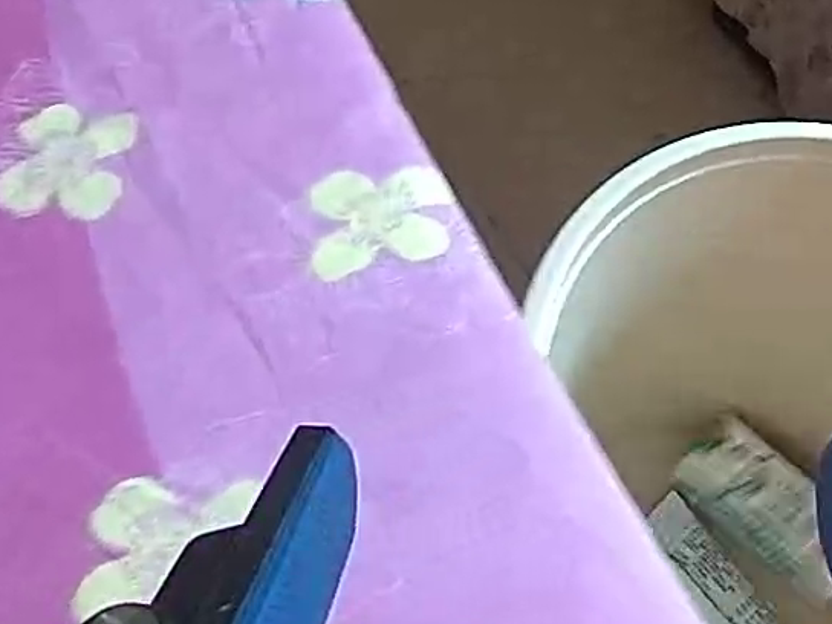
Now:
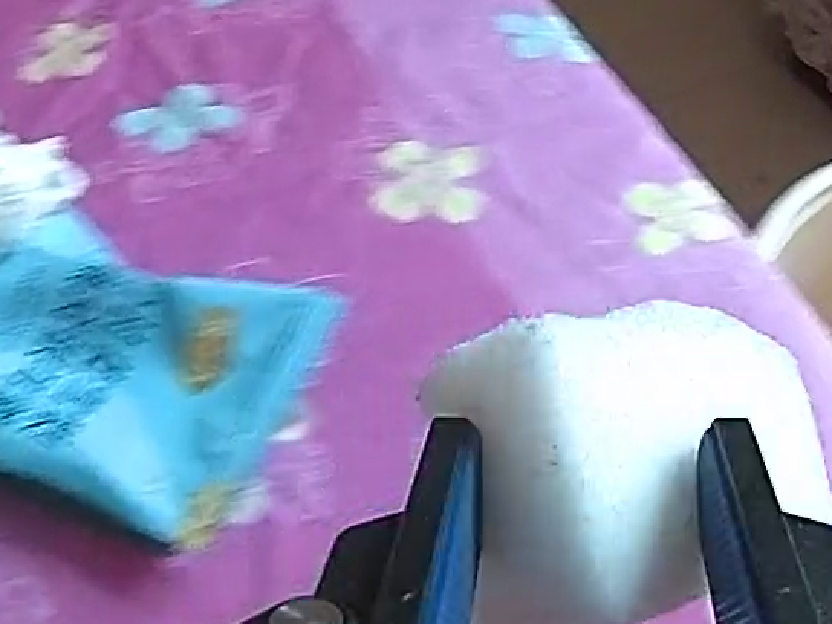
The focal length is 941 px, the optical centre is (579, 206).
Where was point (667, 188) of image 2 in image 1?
[375, 180]
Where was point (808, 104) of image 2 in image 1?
[724, 58]
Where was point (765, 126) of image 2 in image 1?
[671, 81]
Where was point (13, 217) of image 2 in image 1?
out of view
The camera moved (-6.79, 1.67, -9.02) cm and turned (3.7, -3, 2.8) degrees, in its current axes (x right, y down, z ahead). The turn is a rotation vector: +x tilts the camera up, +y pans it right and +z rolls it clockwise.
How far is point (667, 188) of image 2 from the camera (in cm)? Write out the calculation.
Match in image 1: (375, 180)
Lens distortion: small
With the camera's turn undone = (375, 180) rotated by (-3.7, 3, -2.8) degrees = (426, 249)
Disparity in x = 426 − 667 = -241 px
Pixels from centre = 426 − 579 = -153 px
Depth = (focal length × move right − pixels from centre × move ahead) / disparity = (941 × (-6.79) − (-153) × (-9.02)) / (-241) = (-6389.39 − 1380.06) / (-241) = -7769.45 / (-241) = 32.2 cm
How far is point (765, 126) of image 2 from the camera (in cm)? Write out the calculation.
Match in image 1: (671, 81)
Lens distortion: small
With the camera's turn undone = (671, 81) rotated by (-3.7, 3, -2.8) degrees = (716, 136)
Disparity in x = 716 − 765 = -49 px
Pixels from centre = 716 − 579 = 137 px
Depth = (focal length × move right − pixels from centre × move ahead) / disparity = (941 × (-6.79) − 137 × (-9.02)) / (-49) = (-6389.39 − (-1235.74)) / (-49) = -5153.65 / (-49) = 105.2 cm
